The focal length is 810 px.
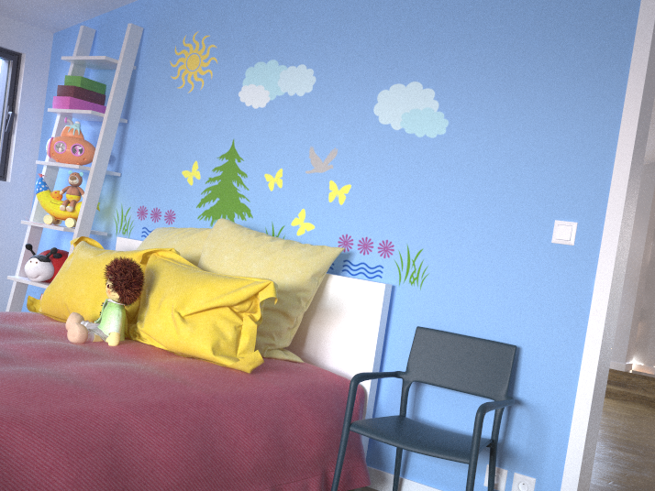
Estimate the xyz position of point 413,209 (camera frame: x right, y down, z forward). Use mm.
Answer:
(333, -140, 3163)

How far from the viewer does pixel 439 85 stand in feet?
10.3

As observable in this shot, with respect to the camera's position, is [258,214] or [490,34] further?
[258,214]

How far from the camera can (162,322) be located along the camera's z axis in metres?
2.85

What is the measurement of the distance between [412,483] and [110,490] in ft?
4.59

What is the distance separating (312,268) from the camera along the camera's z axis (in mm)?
3143

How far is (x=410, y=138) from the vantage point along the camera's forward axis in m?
3.19

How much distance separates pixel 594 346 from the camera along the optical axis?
2.71 m

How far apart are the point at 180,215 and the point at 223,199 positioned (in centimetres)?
28

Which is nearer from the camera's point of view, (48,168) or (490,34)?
(490,34)

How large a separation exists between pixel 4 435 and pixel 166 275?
1.20 m

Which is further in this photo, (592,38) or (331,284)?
(331,284)

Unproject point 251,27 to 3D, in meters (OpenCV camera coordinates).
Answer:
(-0.34, -0.98, 3.70)

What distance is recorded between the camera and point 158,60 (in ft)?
13.2

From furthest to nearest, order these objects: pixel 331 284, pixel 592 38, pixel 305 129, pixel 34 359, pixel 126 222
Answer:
pixel 126 222, pixel 305 129, pixel 331 284, pixel 592 38, pixel 34 359

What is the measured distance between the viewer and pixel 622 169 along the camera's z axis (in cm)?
271

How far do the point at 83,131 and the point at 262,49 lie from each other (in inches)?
48.5

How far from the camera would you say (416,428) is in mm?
2825

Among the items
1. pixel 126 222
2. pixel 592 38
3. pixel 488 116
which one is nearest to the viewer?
pixel 592 38

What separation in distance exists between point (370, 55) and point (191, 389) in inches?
63.5

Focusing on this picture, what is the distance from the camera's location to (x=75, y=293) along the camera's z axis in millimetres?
3176

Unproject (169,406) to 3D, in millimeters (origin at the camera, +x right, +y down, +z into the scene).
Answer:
(-449, 457, 2287)

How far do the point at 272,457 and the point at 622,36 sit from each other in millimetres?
1813
